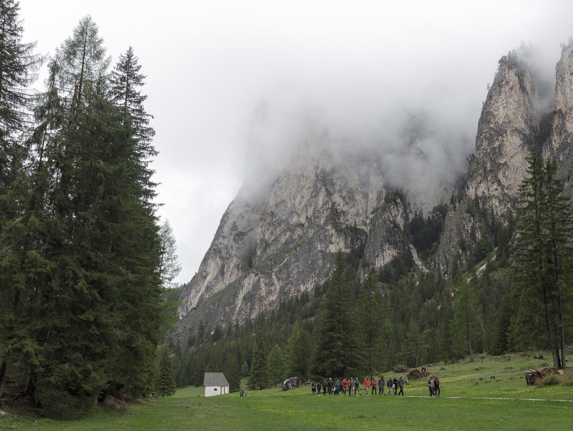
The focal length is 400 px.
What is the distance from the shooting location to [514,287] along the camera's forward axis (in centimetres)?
3509

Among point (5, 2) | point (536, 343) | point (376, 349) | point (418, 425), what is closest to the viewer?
point (418, 425)

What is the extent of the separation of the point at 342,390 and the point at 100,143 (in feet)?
107

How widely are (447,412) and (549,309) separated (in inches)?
780

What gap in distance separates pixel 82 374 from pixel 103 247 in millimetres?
6700

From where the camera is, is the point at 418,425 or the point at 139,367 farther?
the point at 139,367

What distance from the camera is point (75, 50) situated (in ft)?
78.9

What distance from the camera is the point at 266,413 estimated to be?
79.8ft

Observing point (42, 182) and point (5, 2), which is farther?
point (5, 2)

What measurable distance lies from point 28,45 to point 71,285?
47.9ft

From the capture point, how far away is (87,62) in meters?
24.3

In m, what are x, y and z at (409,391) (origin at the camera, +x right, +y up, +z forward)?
(11.24, -16.12, 37.06)

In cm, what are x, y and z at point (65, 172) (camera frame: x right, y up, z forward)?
(-1121, 219, 2047)

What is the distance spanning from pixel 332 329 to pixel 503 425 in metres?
33.4

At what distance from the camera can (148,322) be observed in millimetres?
26641

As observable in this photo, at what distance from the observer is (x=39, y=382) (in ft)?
59.6

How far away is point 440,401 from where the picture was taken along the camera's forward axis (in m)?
24.8

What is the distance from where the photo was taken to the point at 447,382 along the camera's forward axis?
4000cm

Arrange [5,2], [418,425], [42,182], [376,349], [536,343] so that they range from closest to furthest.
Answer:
[418,425] < [42,182] < [5,2] < [536,343] < [376,349]

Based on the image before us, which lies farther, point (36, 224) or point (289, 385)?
point (289, 385)

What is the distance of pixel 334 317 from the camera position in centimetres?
4831

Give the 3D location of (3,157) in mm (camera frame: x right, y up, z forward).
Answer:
(-15135, 3114, 21578)

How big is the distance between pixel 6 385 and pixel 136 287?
773 cm
